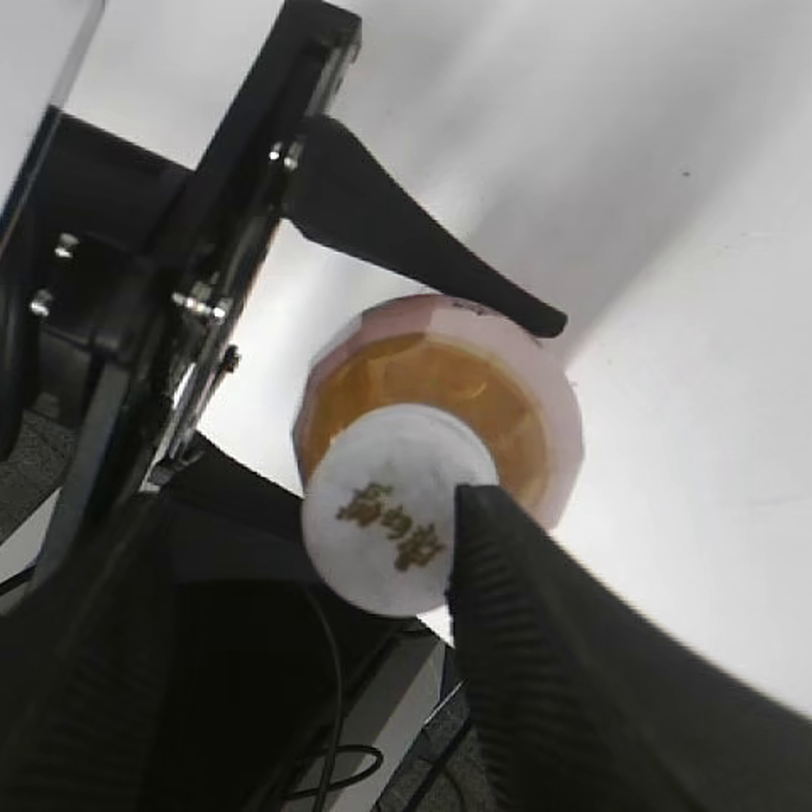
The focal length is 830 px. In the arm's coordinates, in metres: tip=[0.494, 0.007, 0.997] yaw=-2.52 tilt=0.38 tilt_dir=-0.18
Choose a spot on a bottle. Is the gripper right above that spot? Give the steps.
Bottle: pixel (406, 427)
Spot straight below the gripper: (324, 538)
Offset right in the picture ~ 0.012 m
Offset up in the picture ~ 0.016 m
Picture right, in the arm's axes = (cos(yaw), sin(yaw)) = (cos(-2.52), sin(-2.52)) = (-0.813, -0.582)
Picture up, in the arm's axes = (-sin(yaw), cos(yaw)) = (0.582, -0.813)
Move = offset right * picture right + offset up * picture up = 0.012 * (-0.813, -0.582) + 0.016 * (0.582, -0.813) = (0.000, -0.020) m
Target = tip + move = (0.494, 0.007) + (0.000, -0.020) = (0.494, -0.013) m
Distance to move = sqrt(0.000**2 + (-0.020)**2) = 0.02000 m
Lined up (within 0.02 m)? 0.02000 >= 0.02, so no
